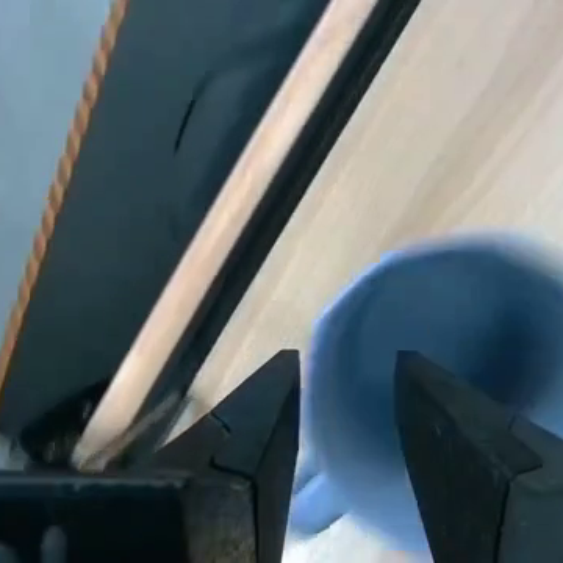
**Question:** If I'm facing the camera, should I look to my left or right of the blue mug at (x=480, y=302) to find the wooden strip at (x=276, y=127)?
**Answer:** right

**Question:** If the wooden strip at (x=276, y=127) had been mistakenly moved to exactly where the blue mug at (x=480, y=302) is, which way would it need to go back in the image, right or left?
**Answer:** left

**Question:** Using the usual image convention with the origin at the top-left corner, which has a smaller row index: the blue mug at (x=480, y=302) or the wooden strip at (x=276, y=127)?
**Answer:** the wooden strip

